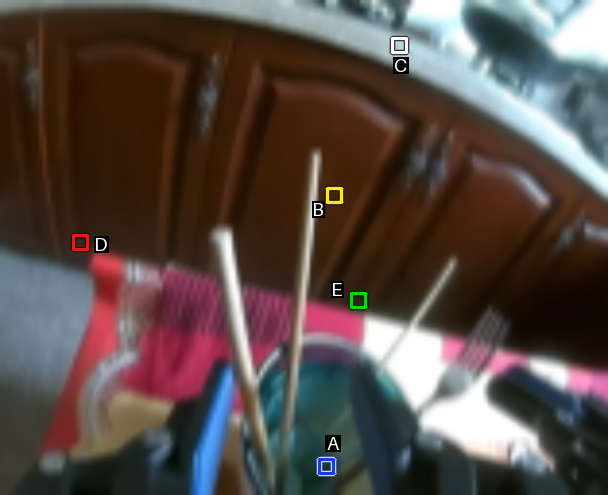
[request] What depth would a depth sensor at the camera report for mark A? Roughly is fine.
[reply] ~199 mm
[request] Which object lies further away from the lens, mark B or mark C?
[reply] mark B
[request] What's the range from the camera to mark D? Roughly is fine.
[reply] ~821 mm
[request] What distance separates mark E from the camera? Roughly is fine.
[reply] ~900 mm
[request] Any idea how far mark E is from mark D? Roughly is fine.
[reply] ~750 mm
